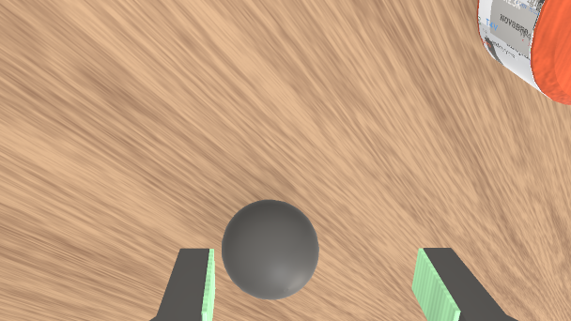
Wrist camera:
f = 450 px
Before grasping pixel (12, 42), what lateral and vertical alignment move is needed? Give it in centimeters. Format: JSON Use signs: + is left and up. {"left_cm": 8.5, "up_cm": 6.5}
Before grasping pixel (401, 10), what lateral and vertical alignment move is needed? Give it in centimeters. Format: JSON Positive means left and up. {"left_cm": -3.2, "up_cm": 7.0}
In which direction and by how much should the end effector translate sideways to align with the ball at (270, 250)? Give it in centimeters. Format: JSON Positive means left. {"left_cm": 1.2}
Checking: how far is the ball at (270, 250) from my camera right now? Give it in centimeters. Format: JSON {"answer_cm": 16.5}
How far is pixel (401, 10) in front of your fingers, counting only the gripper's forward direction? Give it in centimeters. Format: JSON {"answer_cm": 4.8}
